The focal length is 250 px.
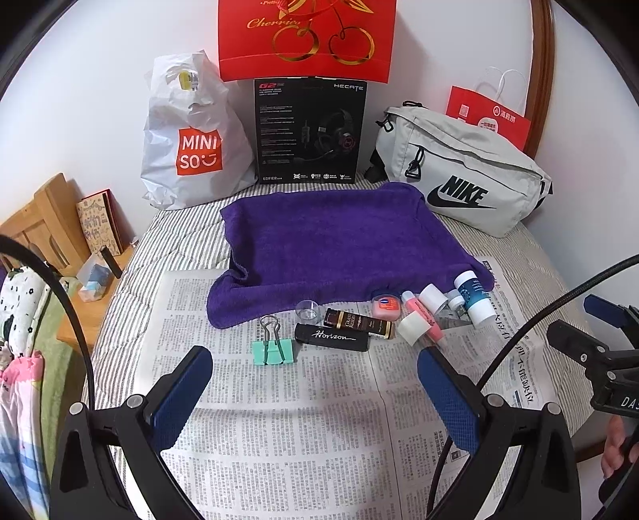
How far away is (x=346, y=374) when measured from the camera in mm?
237

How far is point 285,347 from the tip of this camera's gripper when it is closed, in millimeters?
121

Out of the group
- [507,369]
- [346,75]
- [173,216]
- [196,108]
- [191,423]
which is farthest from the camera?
[173,216]

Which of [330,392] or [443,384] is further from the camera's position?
[330,392]

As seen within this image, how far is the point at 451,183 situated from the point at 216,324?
18.01 inches

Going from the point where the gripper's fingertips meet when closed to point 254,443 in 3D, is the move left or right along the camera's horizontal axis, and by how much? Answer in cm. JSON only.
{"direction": "left", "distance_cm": 5.6}

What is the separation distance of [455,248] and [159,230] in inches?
20.41

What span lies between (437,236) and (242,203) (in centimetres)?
33.1

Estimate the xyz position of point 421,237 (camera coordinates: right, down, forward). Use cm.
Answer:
(18.2, -7.0, 38.9)

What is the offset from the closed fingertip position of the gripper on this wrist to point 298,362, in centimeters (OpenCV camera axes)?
(-1.8, 5.3, 11.6)

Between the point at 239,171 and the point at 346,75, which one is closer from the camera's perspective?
the point at 346,75

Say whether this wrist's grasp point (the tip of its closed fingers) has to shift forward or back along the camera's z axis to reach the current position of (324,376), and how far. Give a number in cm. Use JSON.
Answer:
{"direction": "forward", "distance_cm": 10.5}

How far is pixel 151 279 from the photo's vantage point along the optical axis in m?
0.315

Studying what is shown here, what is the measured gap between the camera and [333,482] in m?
0.160

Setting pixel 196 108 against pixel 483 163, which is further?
pixel 483 163

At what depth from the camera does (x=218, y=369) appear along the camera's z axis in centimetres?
23.3

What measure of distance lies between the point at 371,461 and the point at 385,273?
0.206 meters

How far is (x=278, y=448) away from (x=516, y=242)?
0.595 m

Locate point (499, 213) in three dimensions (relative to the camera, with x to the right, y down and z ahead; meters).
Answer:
(0.368, -0.130, 0.380)

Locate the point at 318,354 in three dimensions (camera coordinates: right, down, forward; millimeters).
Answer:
(3, 81, 254)

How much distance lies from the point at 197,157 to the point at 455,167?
469mm

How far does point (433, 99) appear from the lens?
0.435 meters

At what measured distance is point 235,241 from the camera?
1.041 ft

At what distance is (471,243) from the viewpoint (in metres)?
0.399

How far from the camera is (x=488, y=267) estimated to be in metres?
0.343

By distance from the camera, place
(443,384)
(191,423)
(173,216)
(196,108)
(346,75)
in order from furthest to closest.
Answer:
(173,216), (346,75), (196,108), (191,423), (443,384)

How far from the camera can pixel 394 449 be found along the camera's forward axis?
179 mm
